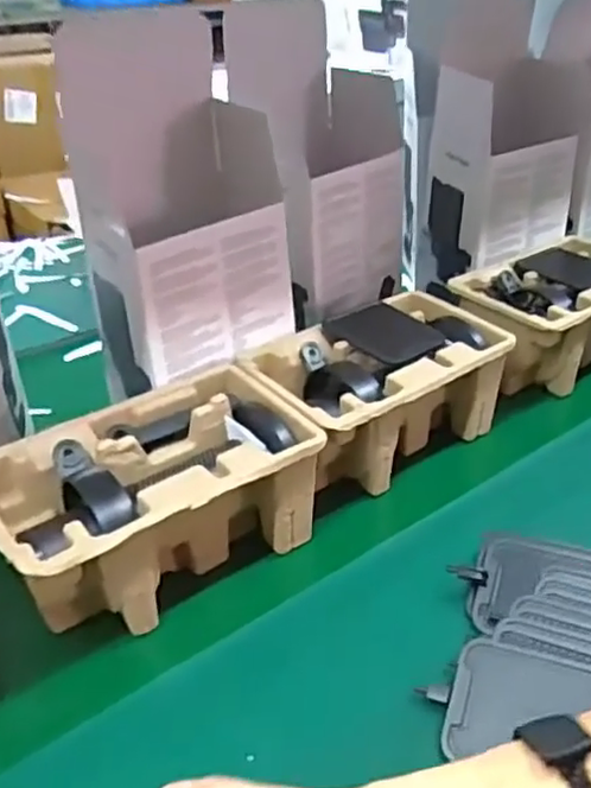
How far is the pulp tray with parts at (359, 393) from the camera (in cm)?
69.6
